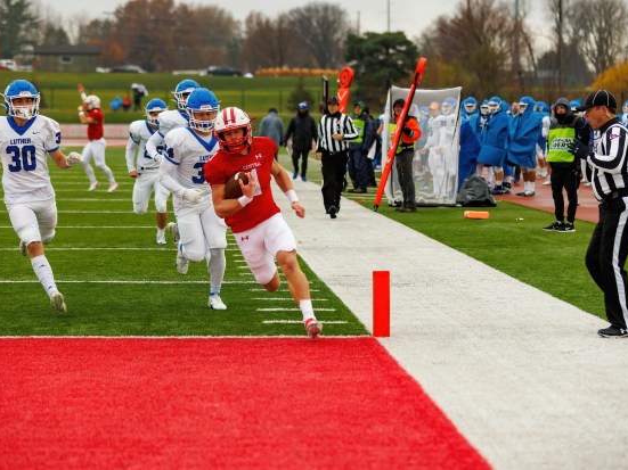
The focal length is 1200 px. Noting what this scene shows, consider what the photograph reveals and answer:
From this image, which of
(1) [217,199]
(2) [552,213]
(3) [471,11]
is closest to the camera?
(1) [217,199]

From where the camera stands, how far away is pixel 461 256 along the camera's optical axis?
13831 millimetres

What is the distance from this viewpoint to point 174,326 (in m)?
9.36

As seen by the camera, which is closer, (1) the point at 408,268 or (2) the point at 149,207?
(1) the point at 408,268

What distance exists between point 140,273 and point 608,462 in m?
7.64

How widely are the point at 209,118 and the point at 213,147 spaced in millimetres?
324

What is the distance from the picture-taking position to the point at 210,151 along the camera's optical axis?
33.7 ft

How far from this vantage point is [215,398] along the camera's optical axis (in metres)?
6.90

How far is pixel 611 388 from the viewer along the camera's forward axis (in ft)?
23.5

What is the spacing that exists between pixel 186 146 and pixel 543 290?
3600 millimetres

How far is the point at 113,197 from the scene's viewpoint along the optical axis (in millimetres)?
23635

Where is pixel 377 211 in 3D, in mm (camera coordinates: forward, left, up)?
(20439, -1091, 409)

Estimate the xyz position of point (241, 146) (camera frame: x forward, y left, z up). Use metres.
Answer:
(8.71, 0.53, 0.65)

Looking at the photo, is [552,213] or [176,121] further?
[552,213]

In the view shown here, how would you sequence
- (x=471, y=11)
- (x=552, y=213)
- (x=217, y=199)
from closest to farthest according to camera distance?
(x=217, y=199) < (x=552, y=213) < (x=471, y=11)

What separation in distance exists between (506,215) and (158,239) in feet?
21.5

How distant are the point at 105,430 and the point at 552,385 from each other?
272 cm

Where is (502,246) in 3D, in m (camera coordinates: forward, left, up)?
(14.95, -2.35, -0.14)

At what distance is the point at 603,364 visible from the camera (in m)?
7.83

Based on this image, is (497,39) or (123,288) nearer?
(123,288)

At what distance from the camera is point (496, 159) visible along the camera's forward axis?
77.9ft

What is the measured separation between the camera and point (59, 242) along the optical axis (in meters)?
15.5

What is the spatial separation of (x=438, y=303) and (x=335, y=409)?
3875 mm
